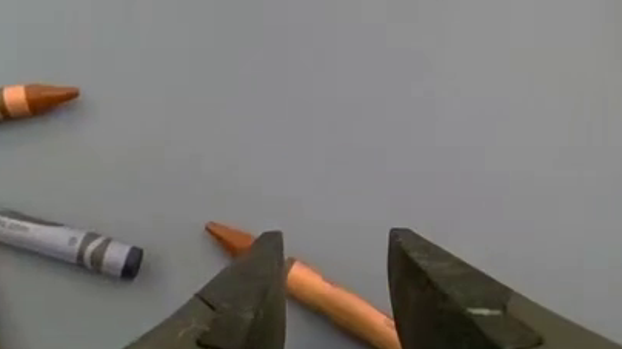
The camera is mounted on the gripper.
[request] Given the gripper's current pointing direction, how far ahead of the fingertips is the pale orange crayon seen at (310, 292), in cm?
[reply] 1.4
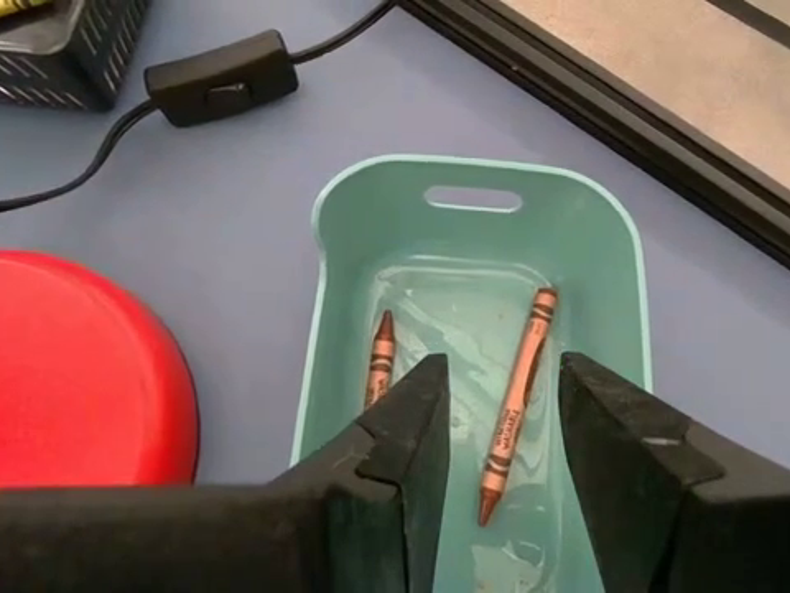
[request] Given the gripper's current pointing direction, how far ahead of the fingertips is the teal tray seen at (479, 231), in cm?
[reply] 10.6
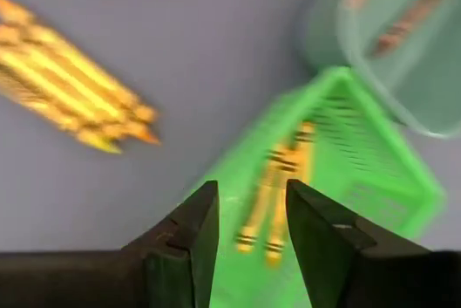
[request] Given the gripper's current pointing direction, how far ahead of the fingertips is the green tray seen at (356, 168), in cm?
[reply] 8.8
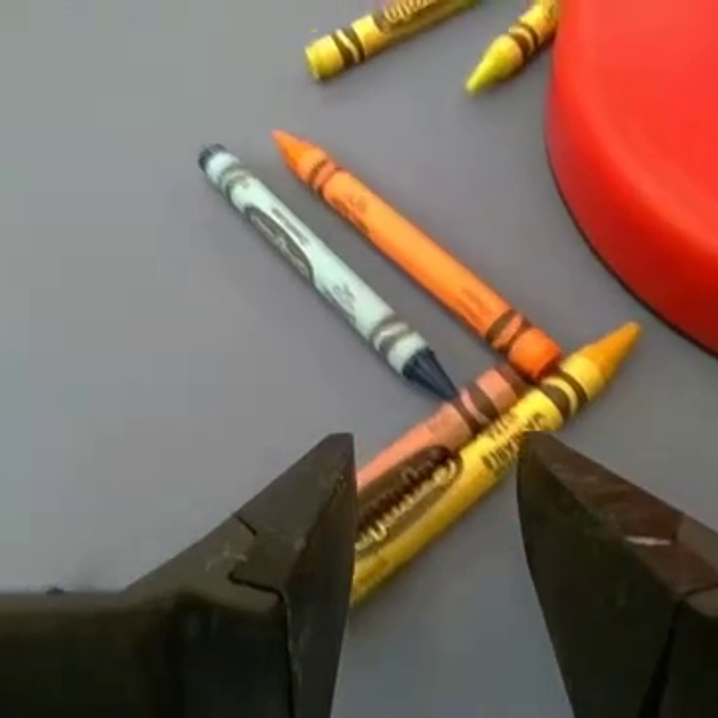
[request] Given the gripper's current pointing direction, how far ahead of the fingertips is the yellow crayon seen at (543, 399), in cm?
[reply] 1.6
